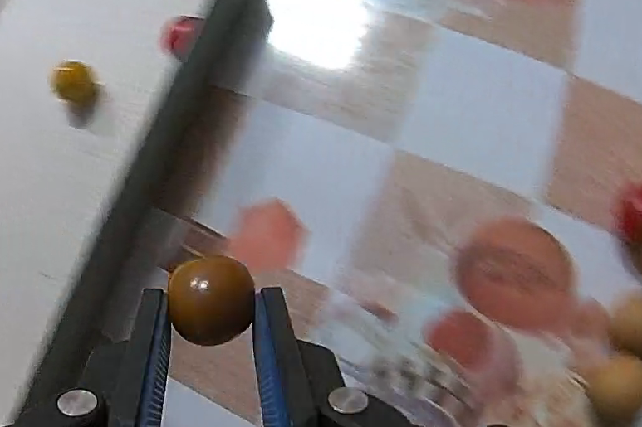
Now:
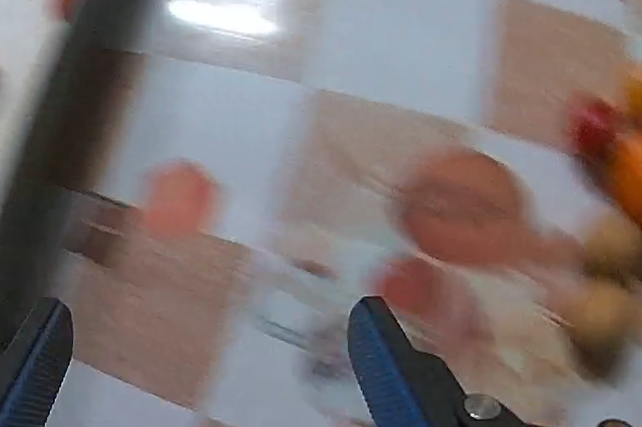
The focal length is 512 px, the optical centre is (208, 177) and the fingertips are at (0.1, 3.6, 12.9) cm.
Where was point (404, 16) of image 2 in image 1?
[482, 89]
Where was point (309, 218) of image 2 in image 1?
[380, 267]
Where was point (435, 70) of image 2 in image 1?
[505, 144]
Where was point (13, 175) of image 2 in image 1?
[117, 194]
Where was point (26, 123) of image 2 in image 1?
[133, 148]
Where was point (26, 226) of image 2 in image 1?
[124, 241]
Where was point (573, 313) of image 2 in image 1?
[597, 380]
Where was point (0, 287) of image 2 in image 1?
[96, 292]
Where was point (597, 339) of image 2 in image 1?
[615, 406]
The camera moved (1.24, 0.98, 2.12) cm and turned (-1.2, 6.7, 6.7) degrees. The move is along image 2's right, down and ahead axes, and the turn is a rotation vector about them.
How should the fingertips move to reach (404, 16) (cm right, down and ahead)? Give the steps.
In image 1: (482, 89)
Lens distortion: large, but it has little effect on this depth
Without the rotation = (482, 89) rotated by (1.2, -6.7, -6.7) degrees = (398, 56)
Parallax in y = 56 − 16 = 40 px
Pixels from centre = 56 − 177 = -121 px
Depth = (focal length × move down − pixels from centre × move ahead) ÷ parallax = (512 × 0.98 − (-121) × 2.12) ÷ 40 = (501.76 − (-256.52)) ÷ 40 = 758.28 ÷ 40 = 19.0 cm
Right of the camera ≈ 7.9 cm
Down from the camera ≈ -6.6 cm
Offset = (right, down, depth) − fingertips = (7.9, -6.6, 19.0) − (0.1, 3.6, 12.9) = (7.8, -10.2, 6.1) cm
Between the fingers? no
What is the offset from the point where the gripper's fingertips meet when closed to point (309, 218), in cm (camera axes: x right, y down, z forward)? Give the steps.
In image 1: (380, 267)
Lens distortion: too large to triangulate
Depth by eye ≈ 17.6 cm
Right of the camera = (x − centre x) × depth ÷ focal length = (309 − 208) × 17.6 ÷ 512 = 3.5 cm
Down from the camera = (y − centre y) × depth ÷ focal length = (218 − 177) × 17.6 ÷ 512 = 1.4 cm
Offset = (right, down, depth) − fingertips = (3.5, 1.4, 17.6) − (0.1, 3.6, 12.9) = (3.4, -2.2, 4.7) cm
Between the fingers? no
